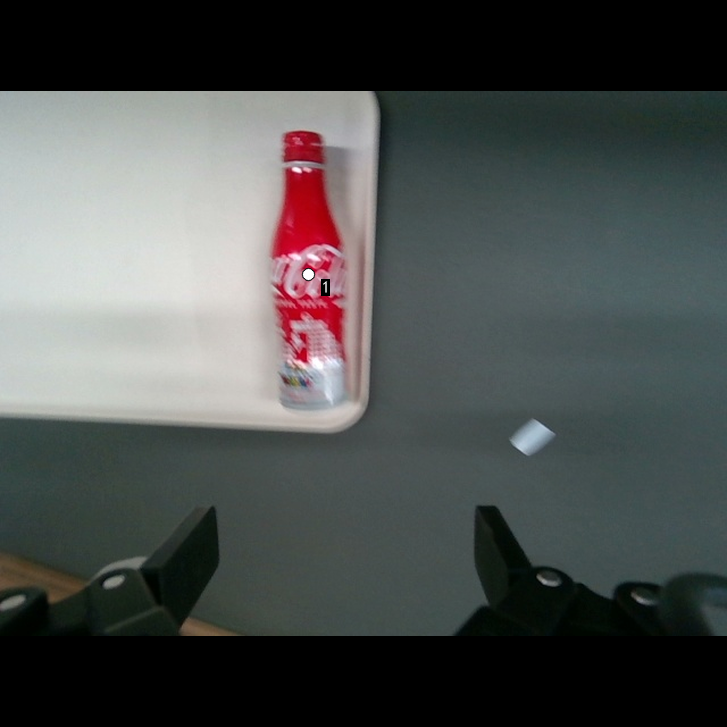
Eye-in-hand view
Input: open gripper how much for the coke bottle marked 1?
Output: About 53 mm, judging by the image.
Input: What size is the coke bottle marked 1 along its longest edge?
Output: I make the coke bottle marked 1 about 197 mm.
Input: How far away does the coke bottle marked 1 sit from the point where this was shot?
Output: Estimated at 301 mm.
